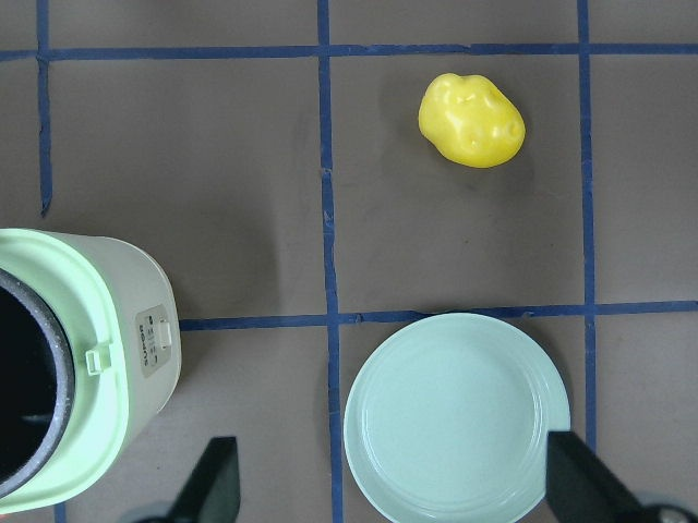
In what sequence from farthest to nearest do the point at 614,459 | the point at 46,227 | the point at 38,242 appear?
the point at 614,459 → the point at 46,227 → the point at 38,242

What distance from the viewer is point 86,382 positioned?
27.9 cm

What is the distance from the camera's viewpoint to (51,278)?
0.903 ft

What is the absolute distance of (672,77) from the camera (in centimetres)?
46.4

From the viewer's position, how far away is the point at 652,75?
463 millimetres

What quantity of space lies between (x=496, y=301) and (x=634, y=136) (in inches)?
7.81

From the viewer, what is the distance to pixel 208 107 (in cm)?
44.3

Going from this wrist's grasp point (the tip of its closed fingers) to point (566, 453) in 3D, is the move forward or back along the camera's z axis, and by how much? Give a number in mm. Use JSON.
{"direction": "back", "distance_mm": 26}

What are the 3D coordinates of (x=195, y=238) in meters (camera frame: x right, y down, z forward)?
(-0.141, -0.018, 0.446)

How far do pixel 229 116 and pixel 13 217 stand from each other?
20.7 centimetres

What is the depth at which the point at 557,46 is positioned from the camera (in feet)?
1.50

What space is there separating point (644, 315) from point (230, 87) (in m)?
0.43

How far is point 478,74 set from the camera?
0.46 metres

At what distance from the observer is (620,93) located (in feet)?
1.52

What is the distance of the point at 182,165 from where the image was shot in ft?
1.45

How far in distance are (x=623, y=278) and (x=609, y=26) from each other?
23.2 cm

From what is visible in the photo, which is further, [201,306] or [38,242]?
[201,306]

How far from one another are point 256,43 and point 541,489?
47.1cm

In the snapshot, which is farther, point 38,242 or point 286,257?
point 286,257

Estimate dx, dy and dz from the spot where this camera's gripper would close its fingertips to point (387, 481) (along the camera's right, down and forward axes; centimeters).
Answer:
(1.8, 13.9, 28.9)

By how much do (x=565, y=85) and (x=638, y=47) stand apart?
78 mm

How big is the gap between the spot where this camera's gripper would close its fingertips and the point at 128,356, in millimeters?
194

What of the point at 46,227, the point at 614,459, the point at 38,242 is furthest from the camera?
the point at 614,459

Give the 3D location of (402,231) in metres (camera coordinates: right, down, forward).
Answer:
(0.043, -0.024, 0.456)

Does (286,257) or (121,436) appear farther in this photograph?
(286,257)

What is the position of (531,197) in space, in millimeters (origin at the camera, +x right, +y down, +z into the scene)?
(161, -55, 461)

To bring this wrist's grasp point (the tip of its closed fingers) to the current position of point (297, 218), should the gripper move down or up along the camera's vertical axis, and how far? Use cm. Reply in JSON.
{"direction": "up", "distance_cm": 9.6}
